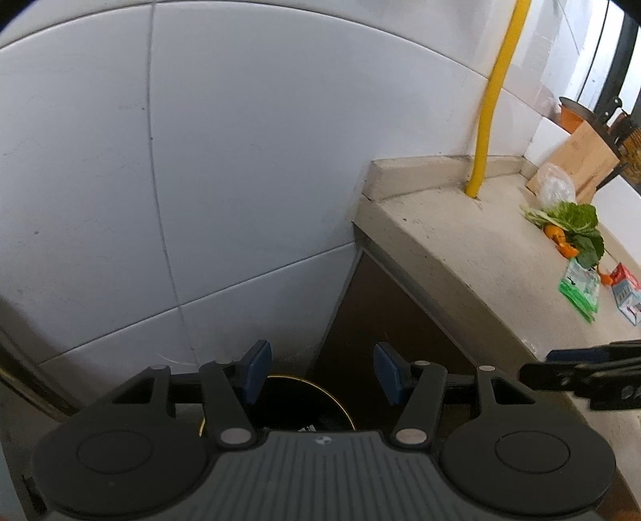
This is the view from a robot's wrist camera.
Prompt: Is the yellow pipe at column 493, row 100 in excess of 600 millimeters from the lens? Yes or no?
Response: no

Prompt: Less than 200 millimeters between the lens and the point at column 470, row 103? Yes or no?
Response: no

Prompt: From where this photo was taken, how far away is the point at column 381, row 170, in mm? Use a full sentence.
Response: The z-distance from the camera to the point at column 381, row 170 is 283 millimeters.

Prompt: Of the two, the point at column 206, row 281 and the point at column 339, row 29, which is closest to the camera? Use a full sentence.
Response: Of the point at column 206, row 281 and the point at column 339, row 29, nearest the camera position is the point at column 339, row 29.

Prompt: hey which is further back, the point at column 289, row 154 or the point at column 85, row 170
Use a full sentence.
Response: Measured from the camera, the farther of the point at column 289, row 154 and the point at column 85, row 170 is the point at column 289, row 154.

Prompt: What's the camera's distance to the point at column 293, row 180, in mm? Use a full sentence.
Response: In this image, the depth of the point at column 293, row 180 is roughly 244 millimeters.

